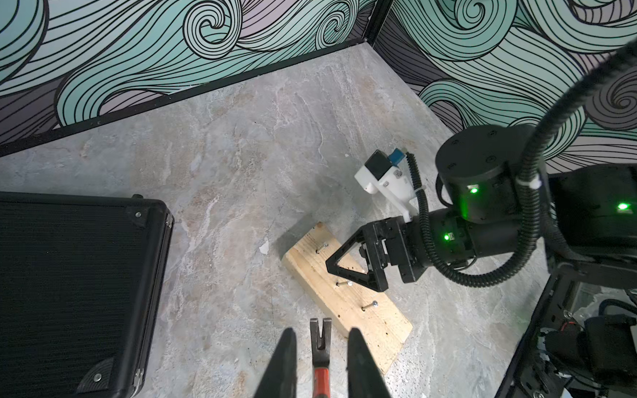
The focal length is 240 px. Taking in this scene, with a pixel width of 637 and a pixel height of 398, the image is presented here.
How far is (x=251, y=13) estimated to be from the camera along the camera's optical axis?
0.478 m

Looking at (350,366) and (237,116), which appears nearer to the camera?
(350,366)

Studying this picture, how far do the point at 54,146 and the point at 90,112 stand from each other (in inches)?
3.02

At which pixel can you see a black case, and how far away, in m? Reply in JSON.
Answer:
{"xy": [65, 292], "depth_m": 0.263}

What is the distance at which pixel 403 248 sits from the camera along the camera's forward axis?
25.5cm

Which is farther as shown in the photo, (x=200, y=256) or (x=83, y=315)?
(x=200, y=256)

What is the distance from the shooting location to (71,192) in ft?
1.162

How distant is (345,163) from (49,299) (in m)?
0.446

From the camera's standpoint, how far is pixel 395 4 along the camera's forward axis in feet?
2.131

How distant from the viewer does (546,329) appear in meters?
0.441

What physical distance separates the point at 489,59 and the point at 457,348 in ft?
1.918

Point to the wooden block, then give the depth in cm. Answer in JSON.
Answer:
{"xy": [355, 304], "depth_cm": 34.8}

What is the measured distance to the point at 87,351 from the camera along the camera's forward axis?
0.249 meters

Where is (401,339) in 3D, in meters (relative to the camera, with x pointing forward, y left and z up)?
(0.344, -0.118, -0.187)

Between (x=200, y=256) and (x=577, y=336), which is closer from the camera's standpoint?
(x=200, y=256)

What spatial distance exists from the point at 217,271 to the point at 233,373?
0.124 meters

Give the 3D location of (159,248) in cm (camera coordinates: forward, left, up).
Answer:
(30.6, 19.7, -5.8)

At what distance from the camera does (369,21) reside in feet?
2.350

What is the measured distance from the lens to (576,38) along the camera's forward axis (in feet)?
1.481
